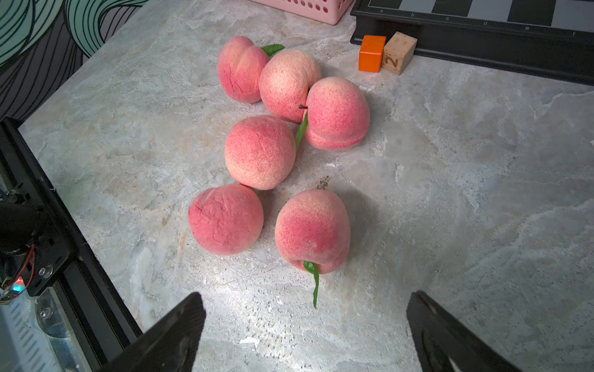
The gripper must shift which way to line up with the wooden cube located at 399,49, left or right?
Right.
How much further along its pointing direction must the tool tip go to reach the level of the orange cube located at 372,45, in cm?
25.6 cm.
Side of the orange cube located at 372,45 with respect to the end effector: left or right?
Right.
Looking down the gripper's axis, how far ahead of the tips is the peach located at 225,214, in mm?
97 mm.
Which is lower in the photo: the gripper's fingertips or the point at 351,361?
The point at 351,361.
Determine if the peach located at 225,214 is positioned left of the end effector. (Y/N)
Y.
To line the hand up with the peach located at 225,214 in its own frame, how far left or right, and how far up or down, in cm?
Left by 7.2 cm / down by 2.2 cm.
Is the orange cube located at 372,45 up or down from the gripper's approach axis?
Up.
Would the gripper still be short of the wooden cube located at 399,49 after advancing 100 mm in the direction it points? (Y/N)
Y.
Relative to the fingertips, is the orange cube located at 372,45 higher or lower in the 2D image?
Higher.
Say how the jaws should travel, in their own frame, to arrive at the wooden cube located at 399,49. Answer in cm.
Right by 11.8 cm / up by 11.2 cm / forward by 24.2 cm.
